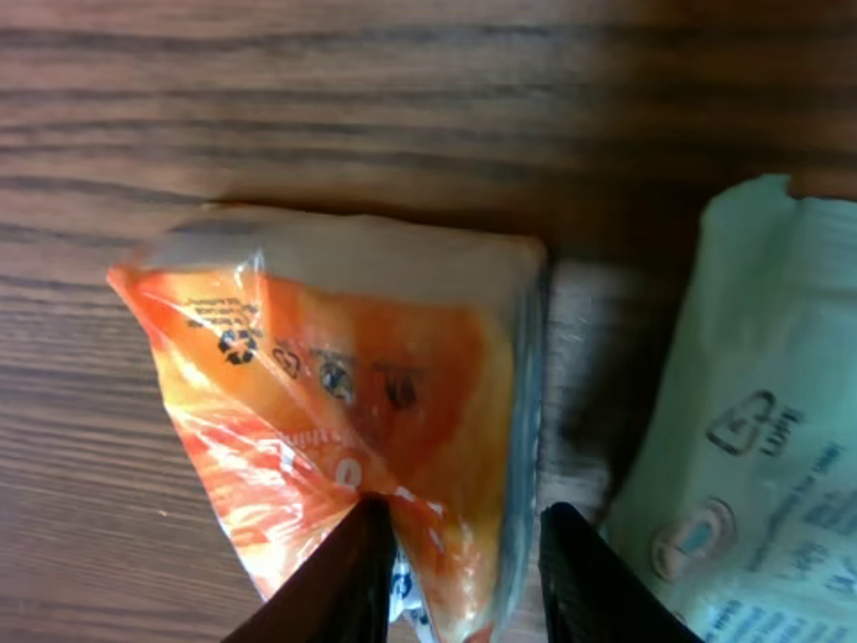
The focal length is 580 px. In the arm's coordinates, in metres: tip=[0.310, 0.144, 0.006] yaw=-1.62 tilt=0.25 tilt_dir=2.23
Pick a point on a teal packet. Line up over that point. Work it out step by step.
Teal packet: pixel (827, 518)
Going straight down, the gripper lands at: (470, 531)
Offset right in the picture: about 0.046 m
Offset up in the picture: about 0.022 m
Picture right, in the arm's axes = (cos(yaw), sin(yaw)) = (cos(-1.62), sin(-1.62)) = (-0.049, -0.999)
Picture up, in the arm's axes = (-sin(yaw), cos(yaw)) = (0.999, -0.049)
Move = offset right * picture right + offset up * picture up = 0.046 * (-0.049, -0.999) + 0.022 * (0.999, -0.049) = (0.020, -0.047) m
New position = tip + move = (0.310, 0.144) + (0.020, -0.047) = (0.330, 0.097) m
Distance to move = sqrt(0.020^2 + (-0.047)^2) = 0.051 m
Already lined up (within 0.02 m)? 0.051 >= 0.02, so no
